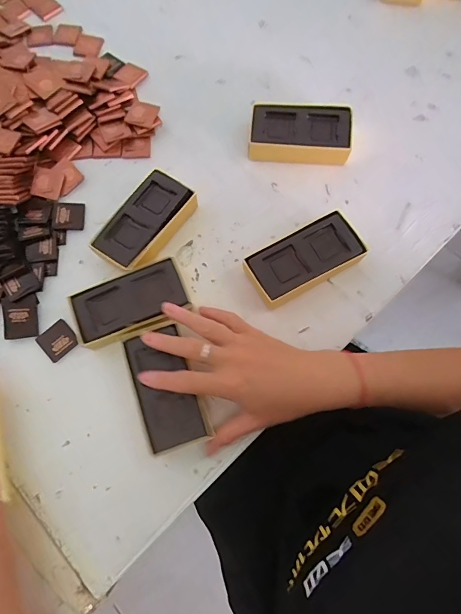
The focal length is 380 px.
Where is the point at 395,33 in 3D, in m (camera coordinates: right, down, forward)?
(0.218, -0.361, 0.506)

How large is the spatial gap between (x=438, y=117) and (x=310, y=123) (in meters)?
0.166

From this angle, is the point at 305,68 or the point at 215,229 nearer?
the point at 215,229

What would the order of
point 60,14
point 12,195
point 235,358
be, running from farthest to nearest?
point 60,14, point 12,195, point 235,358

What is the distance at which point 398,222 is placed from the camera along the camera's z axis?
1.418 feet

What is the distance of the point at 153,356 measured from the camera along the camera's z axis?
14.42 inches

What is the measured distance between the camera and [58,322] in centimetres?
40.7

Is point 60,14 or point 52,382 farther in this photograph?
point 60,14

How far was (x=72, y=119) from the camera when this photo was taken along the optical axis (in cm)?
46.1

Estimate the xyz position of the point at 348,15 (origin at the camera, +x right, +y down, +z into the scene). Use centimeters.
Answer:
(15.8, -39.0, 51.4)

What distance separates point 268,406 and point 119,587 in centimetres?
101.1

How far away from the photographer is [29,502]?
0.357 meters

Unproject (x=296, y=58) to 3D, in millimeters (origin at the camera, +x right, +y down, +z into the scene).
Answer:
(86, -325, 502)

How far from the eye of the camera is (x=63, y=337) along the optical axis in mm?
401

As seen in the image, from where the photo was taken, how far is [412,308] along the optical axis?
46.26 inches

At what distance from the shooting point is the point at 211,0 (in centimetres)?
54.1

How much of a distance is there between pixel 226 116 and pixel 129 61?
0.541 ft

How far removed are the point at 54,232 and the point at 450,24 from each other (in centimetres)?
57.5

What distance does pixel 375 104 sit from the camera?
1.586ft

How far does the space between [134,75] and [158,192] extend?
0.206 metres

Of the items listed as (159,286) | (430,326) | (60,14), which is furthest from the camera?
(430,326)

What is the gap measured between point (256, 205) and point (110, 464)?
0.313 m
